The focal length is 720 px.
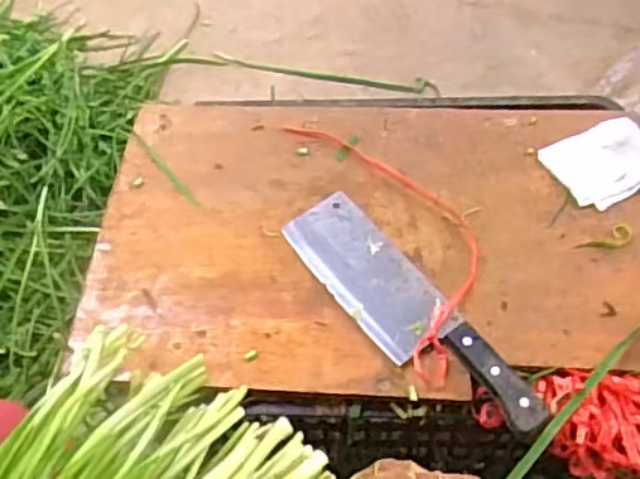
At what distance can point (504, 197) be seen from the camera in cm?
66.1

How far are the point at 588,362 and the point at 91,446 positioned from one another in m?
0.38

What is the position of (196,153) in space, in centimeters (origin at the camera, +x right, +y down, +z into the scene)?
(-12.3, -8.6, 72.0)

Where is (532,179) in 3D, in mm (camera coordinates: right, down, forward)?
(198, -56, 668)

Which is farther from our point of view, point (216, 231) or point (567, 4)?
point (567, 4)

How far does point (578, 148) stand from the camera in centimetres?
68.2

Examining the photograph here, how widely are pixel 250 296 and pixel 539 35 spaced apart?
33.58 inches

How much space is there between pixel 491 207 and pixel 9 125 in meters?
0.70

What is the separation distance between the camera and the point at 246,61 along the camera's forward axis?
46.84 inches

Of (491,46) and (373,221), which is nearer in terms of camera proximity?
(373,221)

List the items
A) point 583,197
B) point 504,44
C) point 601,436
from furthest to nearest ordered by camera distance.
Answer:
point 504,44
point 583,197
point 601,436

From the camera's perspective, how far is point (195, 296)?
0.63 metres

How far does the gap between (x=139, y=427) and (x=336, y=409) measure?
0.732ft

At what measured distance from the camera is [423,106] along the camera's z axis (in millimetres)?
760

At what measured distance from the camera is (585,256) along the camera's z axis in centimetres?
62.1

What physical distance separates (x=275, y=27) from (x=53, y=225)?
506 millimetres

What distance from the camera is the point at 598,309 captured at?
1.944 feet

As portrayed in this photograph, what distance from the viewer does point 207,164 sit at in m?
0.71

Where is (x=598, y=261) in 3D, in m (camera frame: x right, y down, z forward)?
(0.241, 0.019, 0.617)

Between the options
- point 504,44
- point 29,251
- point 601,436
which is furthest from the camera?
point 504,44

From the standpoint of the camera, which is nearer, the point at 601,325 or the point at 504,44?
the point at 601,325

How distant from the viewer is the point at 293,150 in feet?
2.33

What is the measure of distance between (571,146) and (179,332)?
401 millimetres
